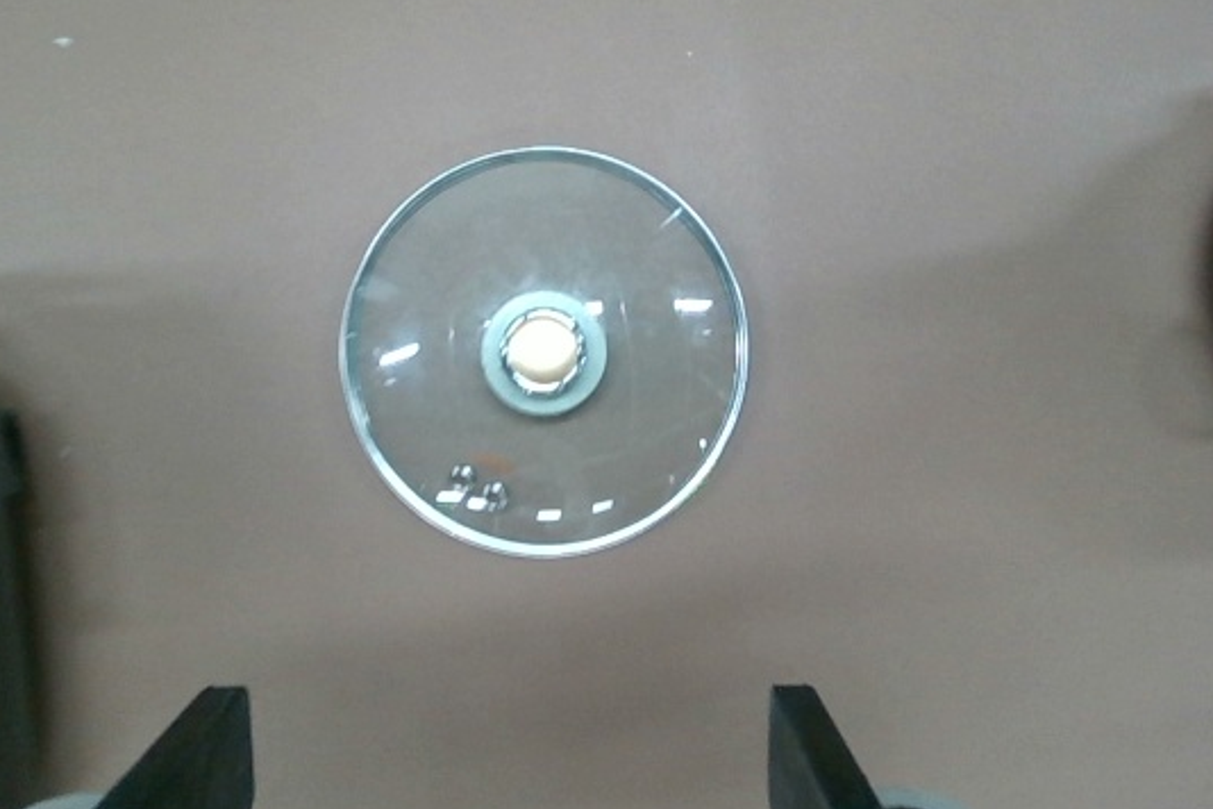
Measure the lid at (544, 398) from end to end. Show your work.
Real size ~ 24.2 cm
Endpoints: (544, 148), (544, 555)
Size in pixels = 555 - 148 = 407 px
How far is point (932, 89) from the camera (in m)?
0.529
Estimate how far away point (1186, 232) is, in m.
0.528
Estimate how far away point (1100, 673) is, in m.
0.524
